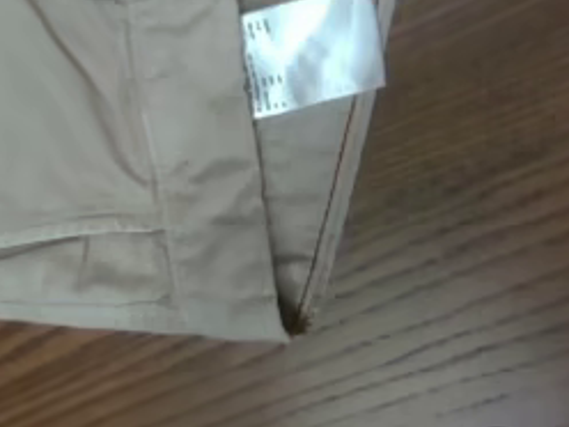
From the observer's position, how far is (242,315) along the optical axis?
0.286 meters

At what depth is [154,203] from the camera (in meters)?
0.286

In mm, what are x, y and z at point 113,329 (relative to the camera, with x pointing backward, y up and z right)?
(-301, -48, -70)

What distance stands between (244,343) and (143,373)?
0.151 ft

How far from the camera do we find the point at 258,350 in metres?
0.304

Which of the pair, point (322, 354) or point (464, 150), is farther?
point (322, 354)

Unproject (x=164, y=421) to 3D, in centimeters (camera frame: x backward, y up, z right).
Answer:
(-31.5, -8.8, -5.1)

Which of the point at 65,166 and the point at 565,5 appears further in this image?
the point at 65,166

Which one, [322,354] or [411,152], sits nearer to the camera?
[411,152]

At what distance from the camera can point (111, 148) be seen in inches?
11.23

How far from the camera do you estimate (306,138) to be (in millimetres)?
280

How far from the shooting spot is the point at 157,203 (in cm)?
28.5

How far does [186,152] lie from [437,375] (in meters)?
0.125

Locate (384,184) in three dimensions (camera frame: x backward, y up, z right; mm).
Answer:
(-283, 10, 34)

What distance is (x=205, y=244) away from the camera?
0.940ft

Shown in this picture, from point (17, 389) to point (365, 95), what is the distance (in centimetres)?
19.4

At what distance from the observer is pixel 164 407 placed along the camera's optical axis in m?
0.314

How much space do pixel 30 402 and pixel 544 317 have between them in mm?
209

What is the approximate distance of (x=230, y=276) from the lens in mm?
286

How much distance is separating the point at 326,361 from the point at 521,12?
14.2cm

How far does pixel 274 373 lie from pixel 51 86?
144mm
